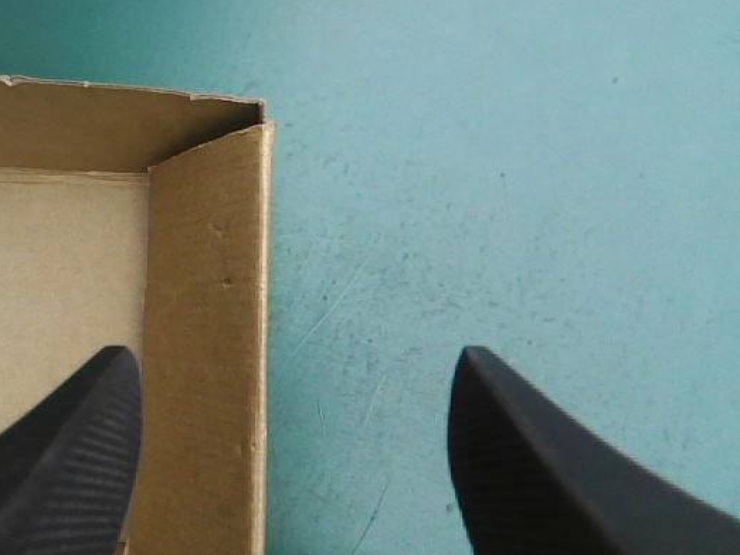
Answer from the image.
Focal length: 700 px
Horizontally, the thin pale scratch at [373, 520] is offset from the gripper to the right.
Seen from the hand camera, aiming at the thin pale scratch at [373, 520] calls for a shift down.
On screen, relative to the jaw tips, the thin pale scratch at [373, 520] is lower.
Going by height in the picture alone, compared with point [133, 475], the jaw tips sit higher.
